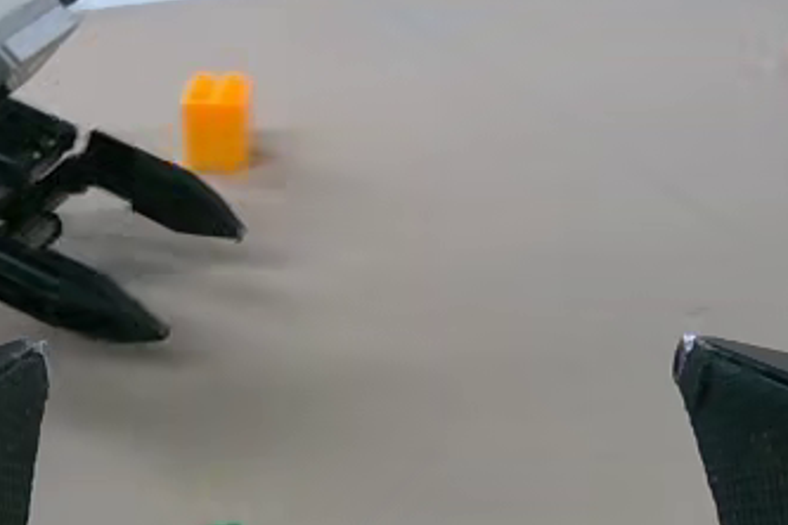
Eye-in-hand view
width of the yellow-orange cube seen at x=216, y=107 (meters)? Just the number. 0.032
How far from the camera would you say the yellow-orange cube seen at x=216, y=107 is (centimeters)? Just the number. 45.0
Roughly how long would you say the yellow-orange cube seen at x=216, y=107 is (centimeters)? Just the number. 4.7
